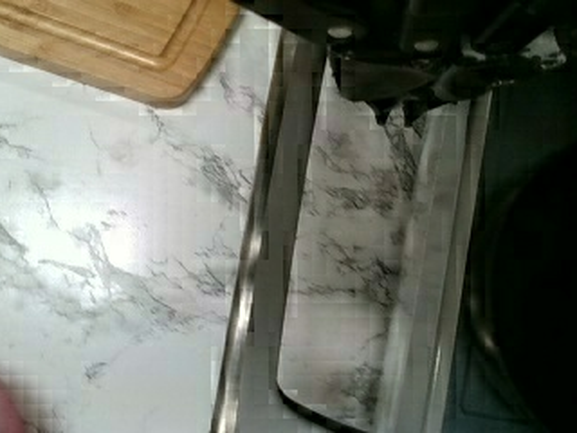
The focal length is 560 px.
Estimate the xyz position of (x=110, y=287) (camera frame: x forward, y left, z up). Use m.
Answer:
(0.322, 0.102, -0.041)

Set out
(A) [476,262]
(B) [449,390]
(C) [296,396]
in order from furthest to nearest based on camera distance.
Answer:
(C) [296,396]
(B) [449,390]
(A) [476,262]

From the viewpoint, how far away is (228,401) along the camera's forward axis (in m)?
0.328

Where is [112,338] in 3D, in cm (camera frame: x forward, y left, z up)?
(32.0, 10.0, -6.9)

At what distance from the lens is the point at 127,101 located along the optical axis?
13.12 inches

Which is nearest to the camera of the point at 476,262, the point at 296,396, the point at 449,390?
the point at 476,262

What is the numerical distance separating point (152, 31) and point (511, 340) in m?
0.260

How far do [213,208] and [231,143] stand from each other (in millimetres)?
42

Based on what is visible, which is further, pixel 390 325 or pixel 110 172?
pixel 390 325

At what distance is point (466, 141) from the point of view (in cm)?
32.3

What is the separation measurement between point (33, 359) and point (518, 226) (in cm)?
27.4

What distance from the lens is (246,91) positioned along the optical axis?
13.74 inches

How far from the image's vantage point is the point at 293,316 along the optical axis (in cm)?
34.1

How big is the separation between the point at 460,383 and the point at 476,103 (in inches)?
6.37

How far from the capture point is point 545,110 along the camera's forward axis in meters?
0.348

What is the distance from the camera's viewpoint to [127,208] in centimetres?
32.8

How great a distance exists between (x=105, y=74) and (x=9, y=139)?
0.066 meters

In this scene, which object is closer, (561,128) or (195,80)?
(195,80)

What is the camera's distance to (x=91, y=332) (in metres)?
0.318

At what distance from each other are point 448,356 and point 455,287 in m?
0.038

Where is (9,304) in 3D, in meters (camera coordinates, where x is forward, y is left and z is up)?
(0.311, 0.153, -0.048)

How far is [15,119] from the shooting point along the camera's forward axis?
1.049ft

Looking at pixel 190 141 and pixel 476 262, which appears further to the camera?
pixel 190 141
